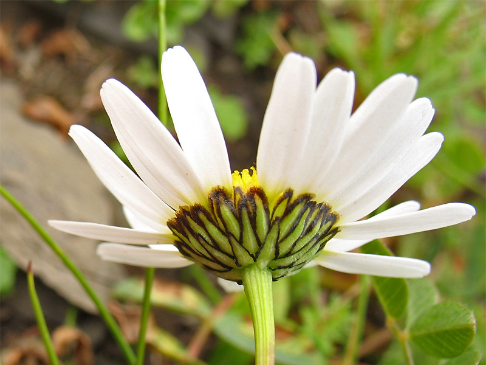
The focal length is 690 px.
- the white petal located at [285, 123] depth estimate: 6.9 centimeters
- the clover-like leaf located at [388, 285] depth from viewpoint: 8.6 centimeters
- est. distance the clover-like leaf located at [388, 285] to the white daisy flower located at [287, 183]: 2.2 centimeters
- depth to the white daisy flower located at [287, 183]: 7.4 centimeters
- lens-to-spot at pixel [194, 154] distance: 7.3 centimeters
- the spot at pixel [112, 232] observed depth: 7.5 centimeters
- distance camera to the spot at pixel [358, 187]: 7.3 centimeters
